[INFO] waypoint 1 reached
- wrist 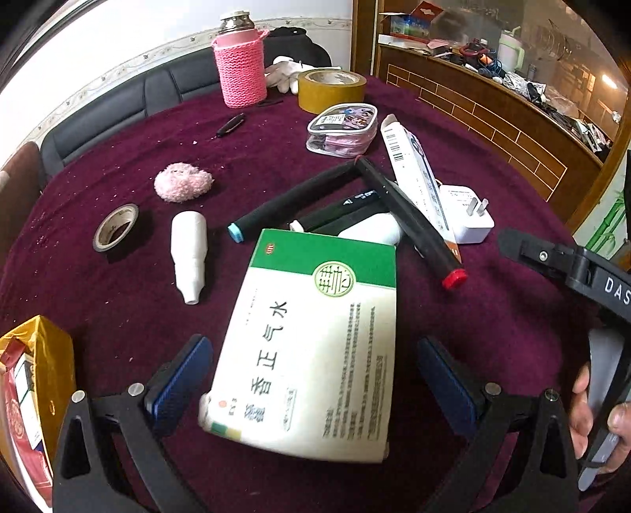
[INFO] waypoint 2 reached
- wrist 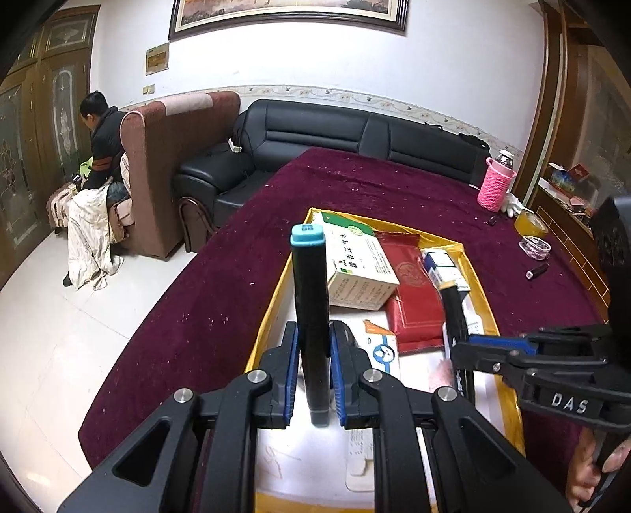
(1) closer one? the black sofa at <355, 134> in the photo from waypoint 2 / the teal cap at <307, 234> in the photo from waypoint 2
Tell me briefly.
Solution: the teal cap
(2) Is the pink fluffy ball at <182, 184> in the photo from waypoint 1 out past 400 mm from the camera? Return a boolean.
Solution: False
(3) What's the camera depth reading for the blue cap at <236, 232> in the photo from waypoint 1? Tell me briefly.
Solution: Depth: 161 mm.
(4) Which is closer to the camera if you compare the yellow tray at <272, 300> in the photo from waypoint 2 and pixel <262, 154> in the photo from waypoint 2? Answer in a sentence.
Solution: The yellow tray at <272, 300> in the photo from waypoint 2 is in front.
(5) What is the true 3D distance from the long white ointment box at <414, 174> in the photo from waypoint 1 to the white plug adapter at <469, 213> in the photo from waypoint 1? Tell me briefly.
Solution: 53 mm
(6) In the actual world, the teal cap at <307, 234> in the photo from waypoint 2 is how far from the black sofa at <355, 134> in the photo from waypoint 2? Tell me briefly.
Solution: About 1506 mm apart.
